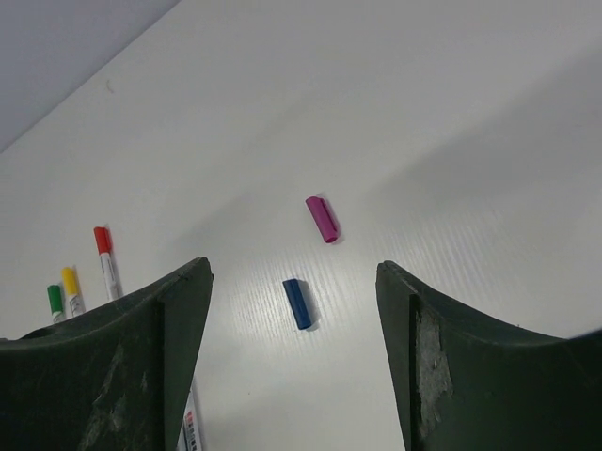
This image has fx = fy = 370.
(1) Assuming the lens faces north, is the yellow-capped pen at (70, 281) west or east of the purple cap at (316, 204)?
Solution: west
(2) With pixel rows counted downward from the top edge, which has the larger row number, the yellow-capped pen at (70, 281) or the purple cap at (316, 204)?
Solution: the yellow-capped pen
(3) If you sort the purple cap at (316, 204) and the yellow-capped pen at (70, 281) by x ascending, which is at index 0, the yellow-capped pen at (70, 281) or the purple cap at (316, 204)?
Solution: the yellow-capped pen
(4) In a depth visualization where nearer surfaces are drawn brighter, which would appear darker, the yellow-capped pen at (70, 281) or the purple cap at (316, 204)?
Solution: the yellow-capped pen
